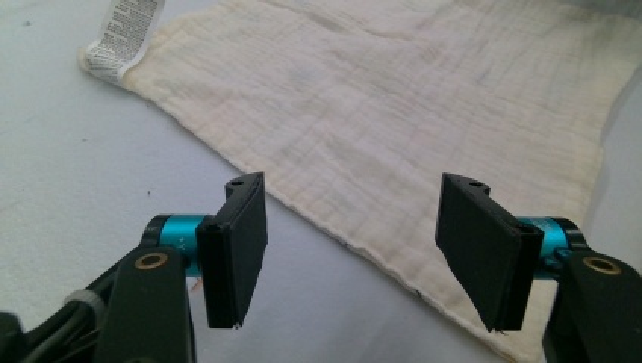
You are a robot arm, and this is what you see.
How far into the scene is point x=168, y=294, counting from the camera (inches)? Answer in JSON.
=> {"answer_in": 2.2}
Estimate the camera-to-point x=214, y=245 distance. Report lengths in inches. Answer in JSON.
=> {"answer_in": 2.7}
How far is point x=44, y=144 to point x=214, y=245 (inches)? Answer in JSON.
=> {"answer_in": 6.7}
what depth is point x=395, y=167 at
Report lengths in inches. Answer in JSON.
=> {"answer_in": 6.6}
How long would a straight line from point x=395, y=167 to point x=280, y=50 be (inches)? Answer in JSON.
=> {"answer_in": 5.1}
